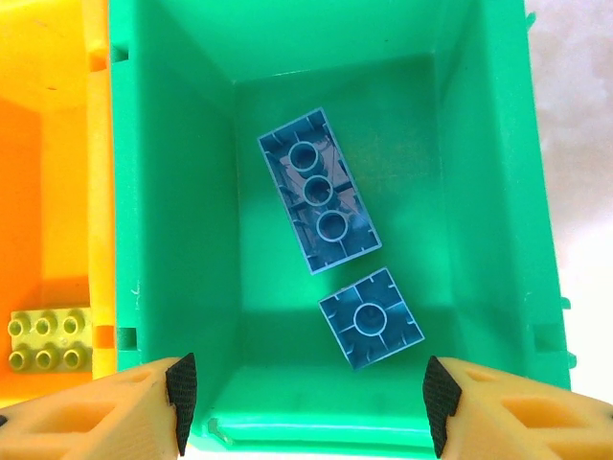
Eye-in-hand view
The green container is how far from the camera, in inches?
approx. 6.7 inches
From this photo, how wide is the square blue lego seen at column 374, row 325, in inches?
approx. 1.2 inches
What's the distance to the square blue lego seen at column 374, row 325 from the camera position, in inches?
approx. 5.9 inches
